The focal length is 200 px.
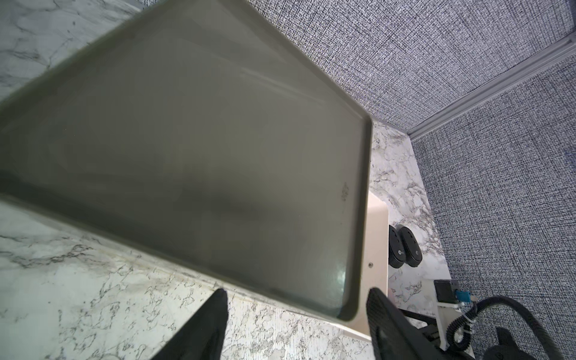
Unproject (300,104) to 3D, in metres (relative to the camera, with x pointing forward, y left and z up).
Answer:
(0.174, -0.007, 0.063)

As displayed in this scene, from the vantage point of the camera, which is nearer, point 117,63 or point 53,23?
point 117,63

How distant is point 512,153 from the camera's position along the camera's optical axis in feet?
1.91

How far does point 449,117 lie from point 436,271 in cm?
51.1

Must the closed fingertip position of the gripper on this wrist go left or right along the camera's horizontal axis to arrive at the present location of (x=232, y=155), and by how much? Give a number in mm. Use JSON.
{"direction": "left", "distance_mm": 37}

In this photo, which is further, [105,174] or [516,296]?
[516,296]

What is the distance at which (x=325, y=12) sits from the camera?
0.43 metres

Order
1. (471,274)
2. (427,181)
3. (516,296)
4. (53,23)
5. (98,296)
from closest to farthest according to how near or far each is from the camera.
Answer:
(98,296)
(53,23)
(516,296)
(471,274)
(427,181)

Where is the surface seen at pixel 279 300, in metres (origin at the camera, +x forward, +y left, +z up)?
(0.110, 0.007, -0.060)

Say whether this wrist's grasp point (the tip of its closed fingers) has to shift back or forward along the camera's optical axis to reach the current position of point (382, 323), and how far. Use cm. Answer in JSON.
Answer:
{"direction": "back", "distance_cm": 2.3}

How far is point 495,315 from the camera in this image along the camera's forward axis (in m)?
0.56

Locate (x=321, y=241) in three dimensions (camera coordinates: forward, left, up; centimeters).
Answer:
(14.1, -2.0, -3.9)

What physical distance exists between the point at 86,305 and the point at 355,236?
0.928 feet

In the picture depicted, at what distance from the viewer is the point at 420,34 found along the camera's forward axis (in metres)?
0.49

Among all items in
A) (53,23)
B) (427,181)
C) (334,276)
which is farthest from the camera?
(427,181)

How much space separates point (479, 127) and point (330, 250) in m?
0.81

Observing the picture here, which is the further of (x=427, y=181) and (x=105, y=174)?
(x=427, y=181)

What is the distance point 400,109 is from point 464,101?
8.29 inches

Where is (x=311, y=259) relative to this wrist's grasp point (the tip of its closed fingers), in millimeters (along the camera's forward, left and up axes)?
(36, -13, 3)

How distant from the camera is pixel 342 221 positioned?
160 mm

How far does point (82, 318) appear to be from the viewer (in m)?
0.21

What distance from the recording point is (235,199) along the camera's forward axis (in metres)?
0.12

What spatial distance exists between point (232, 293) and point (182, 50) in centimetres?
27.8

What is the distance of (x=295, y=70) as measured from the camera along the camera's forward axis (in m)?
0.18

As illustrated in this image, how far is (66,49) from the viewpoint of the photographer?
269 mm

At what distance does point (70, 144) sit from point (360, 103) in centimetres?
69.5

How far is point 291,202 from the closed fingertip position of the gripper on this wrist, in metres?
0.06
